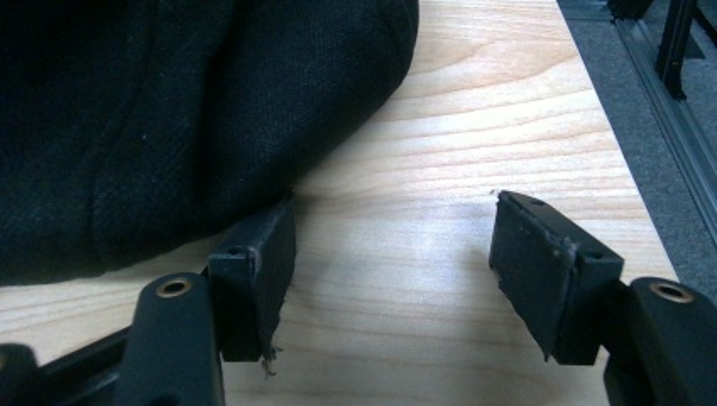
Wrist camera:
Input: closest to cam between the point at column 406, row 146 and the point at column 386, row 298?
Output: point at column 386, row 298
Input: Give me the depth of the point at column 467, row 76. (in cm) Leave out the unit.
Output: 14.9
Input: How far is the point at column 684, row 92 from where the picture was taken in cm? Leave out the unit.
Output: 92.7
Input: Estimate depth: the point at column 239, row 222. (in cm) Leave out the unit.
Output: 7.7
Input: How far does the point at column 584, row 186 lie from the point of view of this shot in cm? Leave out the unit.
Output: 12.3
